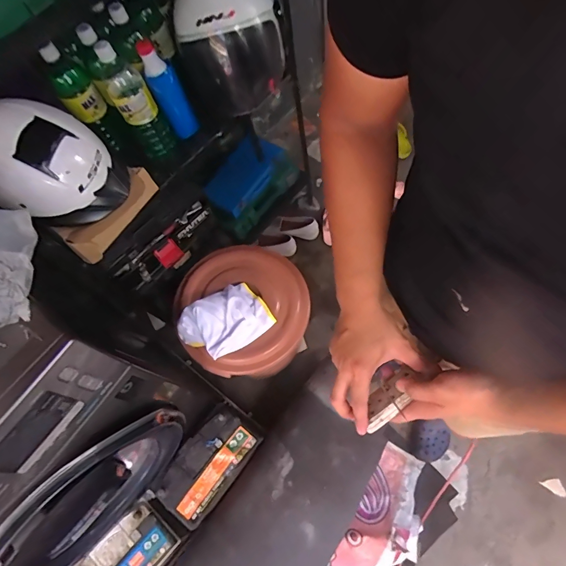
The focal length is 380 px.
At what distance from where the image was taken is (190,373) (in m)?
1.29

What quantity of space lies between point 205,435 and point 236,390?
257mm

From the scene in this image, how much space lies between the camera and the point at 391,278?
0.49m

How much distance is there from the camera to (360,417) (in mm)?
471

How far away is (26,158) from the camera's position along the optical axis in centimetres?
70.8

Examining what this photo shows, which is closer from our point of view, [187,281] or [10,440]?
[10,440]

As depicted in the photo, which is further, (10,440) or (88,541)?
(88,541)

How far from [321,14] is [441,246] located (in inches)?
64.22

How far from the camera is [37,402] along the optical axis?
1.781 feet

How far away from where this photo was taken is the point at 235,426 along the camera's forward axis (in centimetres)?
107.6

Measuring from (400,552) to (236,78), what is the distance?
1281 millimetres

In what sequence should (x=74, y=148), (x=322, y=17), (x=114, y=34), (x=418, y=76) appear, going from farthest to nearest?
(x=322, y=17), (x=114, y=34), (x=74, y=148), (x=418, y=76)

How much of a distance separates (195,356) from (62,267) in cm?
54.8

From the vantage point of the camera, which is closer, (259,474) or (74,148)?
(74,148)

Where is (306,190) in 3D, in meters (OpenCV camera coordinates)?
(0.101, -0.372, 1.556)

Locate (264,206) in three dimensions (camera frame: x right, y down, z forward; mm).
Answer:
(-59, -261, 1344)

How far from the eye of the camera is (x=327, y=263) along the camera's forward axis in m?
1.48

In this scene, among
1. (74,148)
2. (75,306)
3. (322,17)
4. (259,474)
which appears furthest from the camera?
(322,17)

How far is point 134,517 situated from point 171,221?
2.643ft

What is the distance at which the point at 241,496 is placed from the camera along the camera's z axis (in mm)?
1011

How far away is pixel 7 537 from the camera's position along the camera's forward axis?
0.58 meters

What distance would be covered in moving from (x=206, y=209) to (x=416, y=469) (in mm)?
1043

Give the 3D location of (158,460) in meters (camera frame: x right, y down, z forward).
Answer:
(-0.321, 0.465, 0.972)
